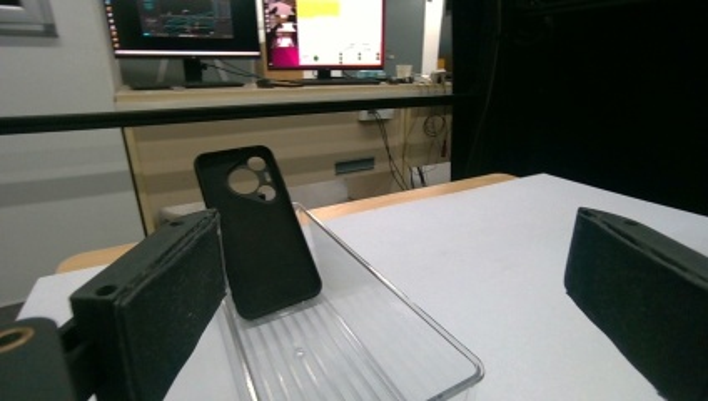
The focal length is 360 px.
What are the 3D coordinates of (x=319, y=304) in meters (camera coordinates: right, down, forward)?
(-0.032, 0.095, 0.329)

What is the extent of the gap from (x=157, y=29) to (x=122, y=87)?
322 millimetres

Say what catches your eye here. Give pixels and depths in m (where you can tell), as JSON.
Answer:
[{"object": "black phone case", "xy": [256, 234], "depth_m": 0.338}, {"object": "wooden desk", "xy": [284, 142], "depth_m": 1.538}, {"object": "clear plastic tray", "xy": [368, 351]}]

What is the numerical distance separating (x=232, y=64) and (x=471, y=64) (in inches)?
51.12

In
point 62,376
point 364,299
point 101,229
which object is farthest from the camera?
point 101,229

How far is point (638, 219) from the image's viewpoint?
506 mm

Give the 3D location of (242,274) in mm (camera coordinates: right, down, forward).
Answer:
(-98, 65, 317)

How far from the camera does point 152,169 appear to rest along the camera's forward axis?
4.350 feet

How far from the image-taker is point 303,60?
1.814m

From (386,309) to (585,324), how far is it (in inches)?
7.50

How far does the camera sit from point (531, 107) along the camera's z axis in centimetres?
137.4

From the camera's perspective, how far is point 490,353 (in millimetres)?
274

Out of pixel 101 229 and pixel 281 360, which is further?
pixel 101 229

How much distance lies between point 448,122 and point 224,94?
3.753 ft

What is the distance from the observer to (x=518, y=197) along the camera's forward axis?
0.593 meters

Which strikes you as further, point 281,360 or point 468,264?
point 468,264

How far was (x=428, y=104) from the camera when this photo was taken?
1411 mm

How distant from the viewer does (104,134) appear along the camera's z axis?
118.9 centimetres
